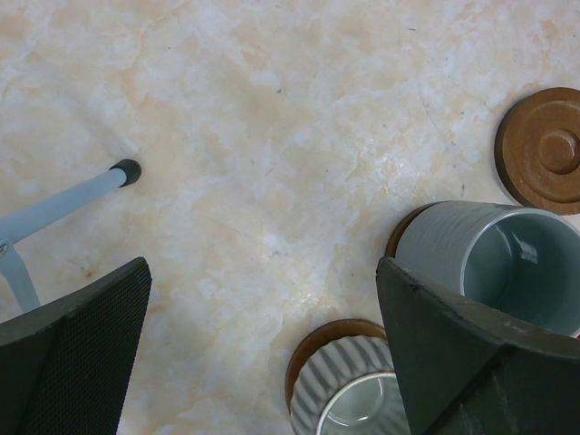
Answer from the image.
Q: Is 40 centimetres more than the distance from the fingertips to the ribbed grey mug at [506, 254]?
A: Yes
